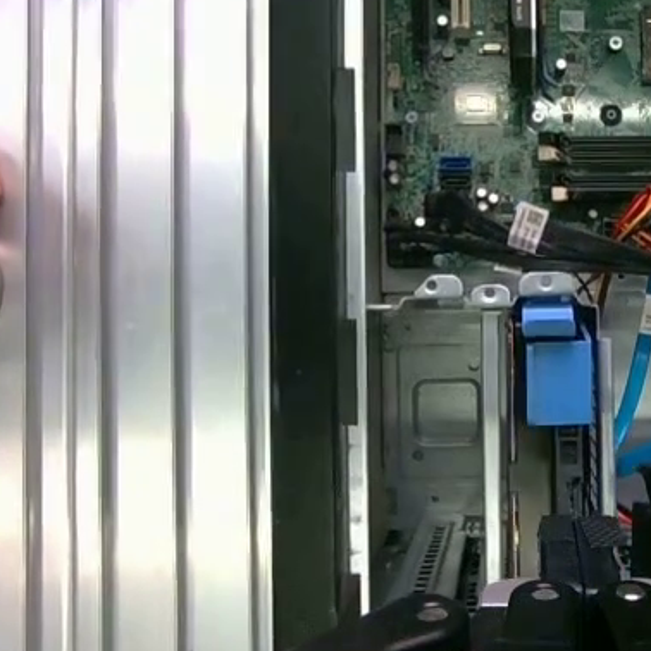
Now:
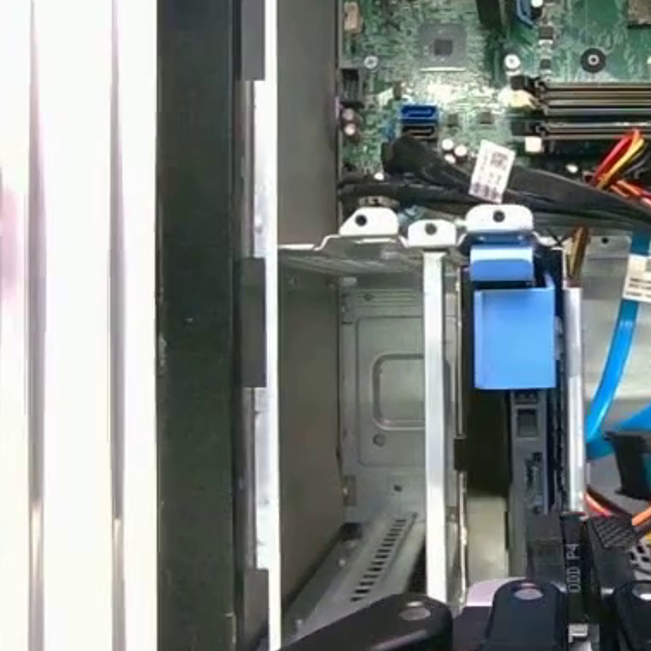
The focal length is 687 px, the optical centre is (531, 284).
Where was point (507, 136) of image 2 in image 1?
[534, 184]
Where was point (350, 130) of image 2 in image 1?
[394, 179]
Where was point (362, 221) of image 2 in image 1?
[432, 285]
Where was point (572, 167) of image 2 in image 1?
[593, 213]
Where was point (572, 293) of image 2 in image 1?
[605, 343]
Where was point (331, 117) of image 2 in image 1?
[377, 168]
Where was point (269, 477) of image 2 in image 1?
[360, 499]
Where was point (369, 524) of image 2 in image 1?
[411, 531]
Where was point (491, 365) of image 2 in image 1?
[541, 406]
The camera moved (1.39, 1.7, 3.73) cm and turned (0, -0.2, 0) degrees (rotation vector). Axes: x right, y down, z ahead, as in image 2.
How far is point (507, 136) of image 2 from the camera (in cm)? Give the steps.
Same point in image 1: (534, 184)
Lens distortion: small
With the camera's turn undone = (534, 184) rotated by (0, 0.2, 0) degrees = (536, 184)
Disparity in y = 184 - 136 = 48 px
Pixels from centre = 184 - 284 = -100 px
Depth = (focal length · move down - pixels from centre · move ahead) / disparity = (687 · 1.7 - (-100) · 3.73) / 48 = (1167.9 - (-373)) / 48 = 1540.9 / 48 = 32.1 cm
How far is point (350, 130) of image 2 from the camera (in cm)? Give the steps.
Same point in image 1: (394, 179)
Lens distortion: small
With the camera's turn undone = (394, 179) rotated by (0, 0.2, 0) degrees = (396, 179)
Disparity in y = 179 - 130 = 49 px
Pixels from centre = 179 - 284 = -105 px
Depth = (focal length · move down - pixels from centre · move ahead) / disparity = (687 · 1.7 - (-105) · 3.73) / 49 = (1167.9 - (-391.65)) / 49 = 1559.55 / 49 = 31.8 cm
